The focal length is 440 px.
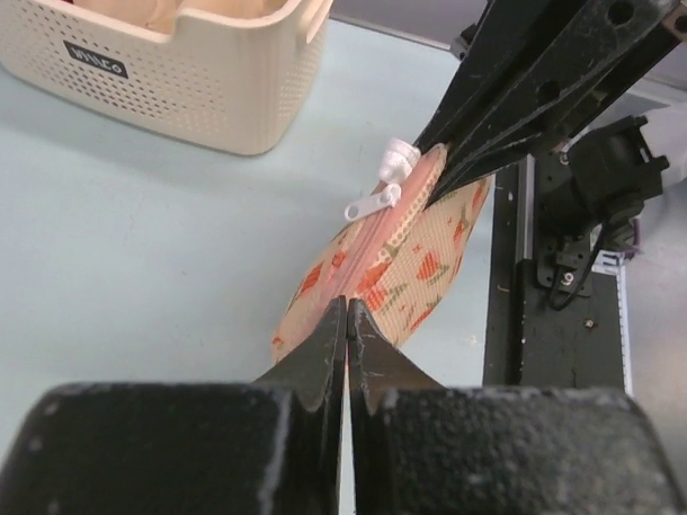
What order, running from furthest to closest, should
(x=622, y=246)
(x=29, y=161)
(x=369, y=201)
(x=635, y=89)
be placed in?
(x=635, y=89), (x=622, y=246), (x=29, y=161), (x=369, y=201)

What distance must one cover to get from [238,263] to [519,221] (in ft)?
1.12

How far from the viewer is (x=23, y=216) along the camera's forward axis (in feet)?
1.47

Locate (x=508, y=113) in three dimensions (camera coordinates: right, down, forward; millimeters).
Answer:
(68, -59, 178)

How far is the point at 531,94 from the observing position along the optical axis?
0.564ft

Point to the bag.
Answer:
[391,265]

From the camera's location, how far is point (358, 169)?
529mm

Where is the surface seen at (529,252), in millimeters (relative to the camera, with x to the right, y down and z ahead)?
(219, -5, 512)

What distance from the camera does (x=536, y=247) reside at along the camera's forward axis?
508 millimetres

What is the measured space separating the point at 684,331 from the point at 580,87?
1.559 ft

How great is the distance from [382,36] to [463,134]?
0.50 metres

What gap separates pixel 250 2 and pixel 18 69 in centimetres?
26.3

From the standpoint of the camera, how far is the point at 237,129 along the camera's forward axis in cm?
46.2

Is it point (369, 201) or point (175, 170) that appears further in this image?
point (175, 170)

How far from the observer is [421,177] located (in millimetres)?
180

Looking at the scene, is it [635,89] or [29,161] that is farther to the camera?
[635,89]

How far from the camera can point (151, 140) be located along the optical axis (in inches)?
19.81

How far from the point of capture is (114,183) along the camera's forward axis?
47.7 centimetres
